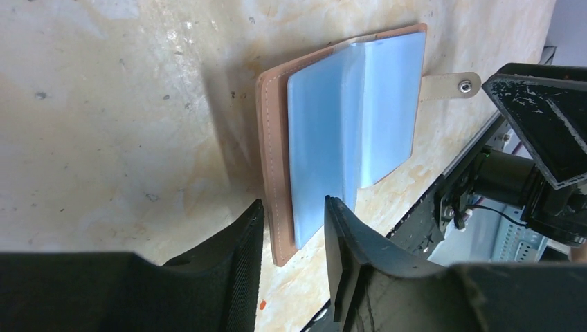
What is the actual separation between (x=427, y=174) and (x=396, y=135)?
118 millimetres

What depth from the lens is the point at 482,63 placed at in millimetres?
316

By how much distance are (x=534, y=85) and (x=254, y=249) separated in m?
0.196

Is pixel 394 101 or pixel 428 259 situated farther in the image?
pixel 428 259

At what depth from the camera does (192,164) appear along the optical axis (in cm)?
12.7

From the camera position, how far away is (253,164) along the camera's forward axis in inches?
5.90

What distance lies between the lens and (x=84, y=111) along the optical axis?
9.5 cm

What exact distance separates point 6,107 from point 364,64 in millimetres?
155

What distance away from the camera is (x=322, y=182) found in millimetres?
160

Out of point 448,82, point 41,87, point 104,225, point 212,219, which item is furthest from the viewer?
point 448,82

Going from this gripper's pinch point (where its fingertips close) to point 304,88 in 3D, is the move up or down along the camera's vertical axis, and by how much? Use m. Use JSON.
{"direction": "up", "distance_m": 0.053}

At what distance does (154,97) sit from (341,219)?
0.277 ft

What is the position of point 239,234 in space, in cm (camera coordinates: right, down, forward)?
(-1.9, 2.2, 9.7)

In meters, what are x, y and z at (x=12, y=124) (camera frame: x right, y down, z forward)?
(-0.082, -0.012, 0.085)

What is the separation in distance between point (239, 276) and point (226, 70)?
8.4cm

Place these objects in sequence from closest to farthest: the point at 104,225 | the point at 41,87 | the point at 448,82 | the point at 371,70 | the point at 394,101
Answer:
the point at 41,87 < the point at 104,225 < the point at 371,70 < the point at 394,101 < the point at 448,82

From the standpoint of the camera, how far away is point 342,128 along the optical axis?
0.534 feet

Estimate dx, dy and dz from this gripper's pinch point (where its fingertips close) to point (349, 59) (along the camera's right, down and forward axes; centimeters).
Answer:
(2.7, -7.6, 0.9)

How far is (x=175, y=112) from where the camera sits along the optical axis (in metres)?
0.115

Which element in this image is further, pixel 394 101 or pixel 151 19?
pixel 394 101

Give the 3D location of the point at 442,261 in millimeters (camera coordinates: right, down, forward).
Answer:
(216, 143, 446)

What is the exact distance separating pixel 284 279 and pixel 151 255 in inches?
3.87

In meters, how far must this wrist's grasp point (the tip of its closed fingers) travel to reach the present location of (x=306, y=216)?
0.013

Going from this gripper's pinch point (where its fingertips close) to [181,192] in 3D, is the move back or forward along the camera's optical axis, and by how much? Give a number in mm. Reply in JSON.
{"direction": "back", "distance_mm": 21}

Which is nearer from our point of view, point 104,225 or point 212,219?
point 104,225

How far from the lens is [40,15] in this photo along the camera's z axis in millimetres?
82

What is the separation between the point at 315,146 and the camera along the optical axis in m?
0.149
